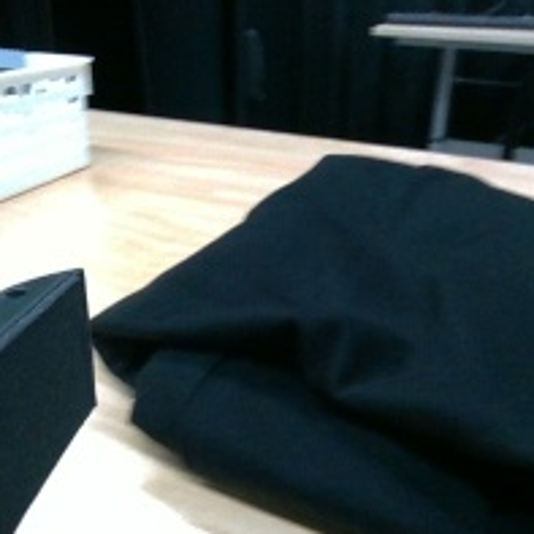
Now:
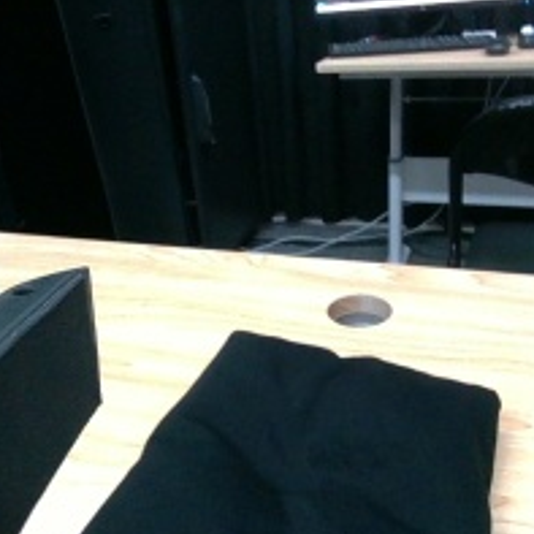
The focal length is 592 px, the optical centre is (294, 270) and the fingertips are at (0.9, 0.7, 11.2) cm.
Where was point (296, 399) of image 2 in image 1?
[395, 192]
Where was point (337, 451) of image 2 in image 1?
[436, 231]
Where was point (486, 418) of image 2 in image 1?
out of view
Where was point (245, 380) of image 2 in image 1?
[343, 177]
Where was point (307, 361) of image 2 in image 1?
[403, 171]
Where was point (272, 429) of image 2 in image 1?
[372, 211]
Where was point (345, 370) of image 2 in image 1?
[441, 177]
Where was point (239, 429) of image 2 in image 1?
[340, 209]
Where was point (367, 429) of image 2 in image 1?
[465, 217]
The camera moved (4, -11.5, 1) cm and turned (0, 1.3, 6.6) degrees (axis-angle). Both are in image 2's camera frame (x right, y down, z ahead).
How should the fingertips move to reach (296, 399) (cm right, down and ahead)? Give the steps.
In image 1: (395, 192)
Lens distortion: small
Without the rotation = (395, 192) rotated by (0, -1.3, -6.6) degrees = (372, 182)
Disparity in y = 182 - 399 = -217 px
Pixels from centre = 182 - 270 = -88 px
Depth = (focal length · move down - pixels from centre · move ahead) / disparity = (592 · (-11.5) - (-88) · 1) / (-217) = (-6808 - (-88)) / (-217) = -6720 / (-217) = 31.0 cm
Right of the camera = (x - centre x) · depth / focal length = (296 - 294) · 31.0 / 592 = 0.1 cm
Down from the camera = (y - centre y) · depth / focal length = (399 - 270) · 31.0 / 592 = 6.8 cm
From the fingertips = (right, down, depth) - fingertips = (0.1, 6.8, 31.0) - (0.9, 0.7, 11.2) = (-0.8, 6.1, 19.8) cm
Would closing now pinch that exact spot? no
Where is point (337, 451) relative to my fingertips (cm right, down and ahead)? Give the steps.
In image 1: (436, 231)
Lens distortion: small
Without the rotation = (436, 231) rotated by (0, -1.3, -6.6) degrees = (417, 216)
Disparity in y = 216 - 451 = -235 px
Pixels from centre = 216 - 270 = -54 px
Depth = (focal length · move down - pixels from centre · move ahead) / disparity = (592 · (-11.5) - (-54) · 1) / (-235) = (-6808 - (-54)) / (-235) = -6754 / (-235) = 28.7 cm
Right of the camera = (x - centre x) · depth / focal length = (337 - 294) · 28.7 / 592 = 2.1 cm
Down from the camera = (y - centre y) · depth / focal length = (451 - 270) · 28.7 / 592 = 8.8 cm
From the fingertips = (right, down, depth) - fingertips = (2.1, 8.8, 28.7) - (0.9, 0.7, 11.2) = (1.2, 8.1, 17.5) cm
Would closing now pinch that exact spot? no
